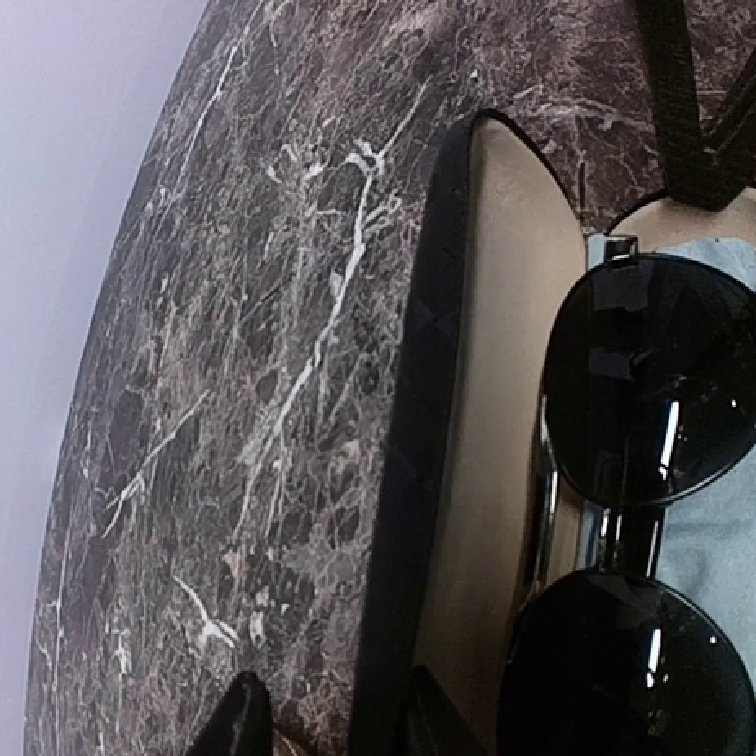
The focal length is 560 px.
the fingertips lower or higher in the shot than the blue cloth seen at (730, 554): lower
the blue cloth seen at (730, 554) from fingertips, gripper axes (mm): right: 88, then up: 15, then forward: 12
